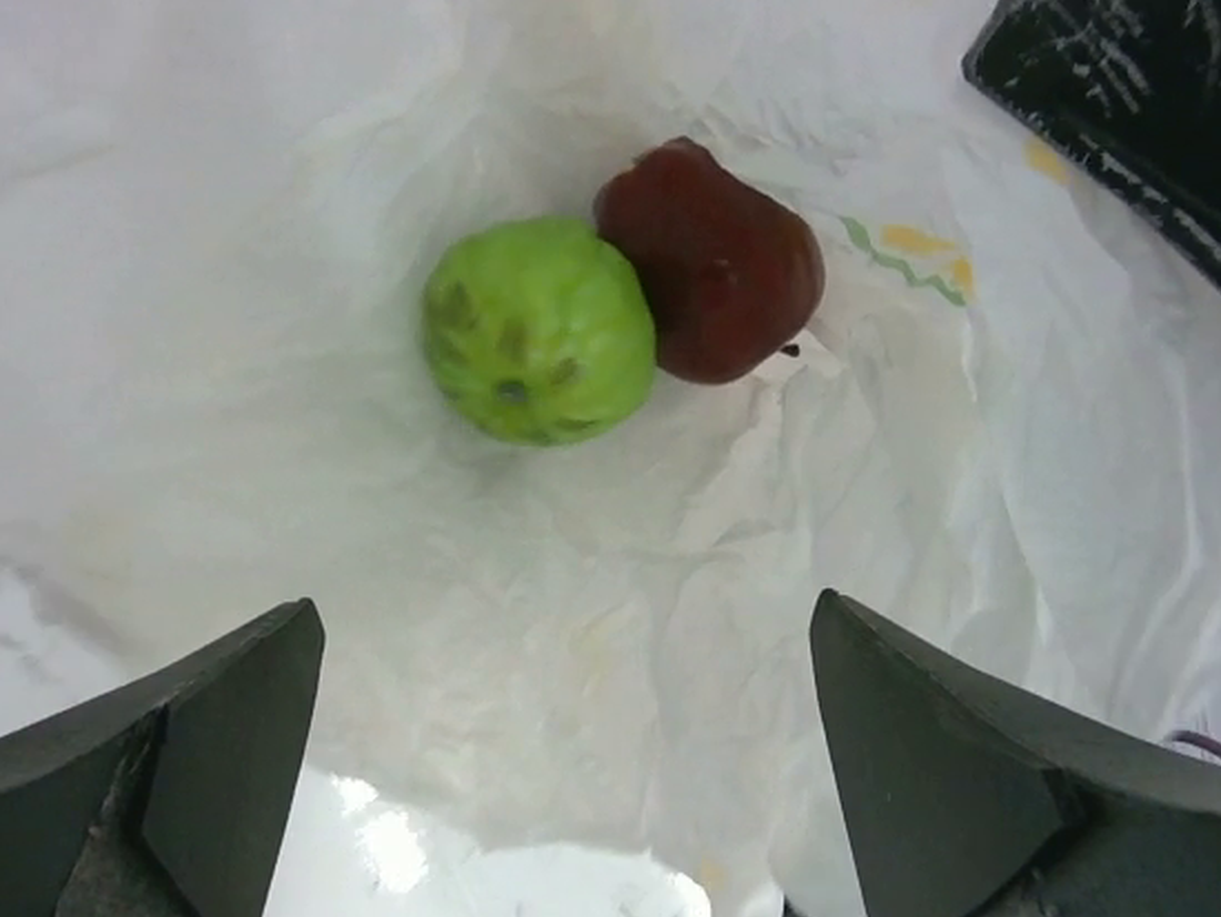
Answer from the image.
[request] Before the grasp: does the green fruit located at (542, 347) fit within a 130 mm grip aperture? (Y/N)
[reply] Y
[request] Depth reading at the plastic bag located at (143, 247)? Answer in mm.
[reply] roughly 252 mm
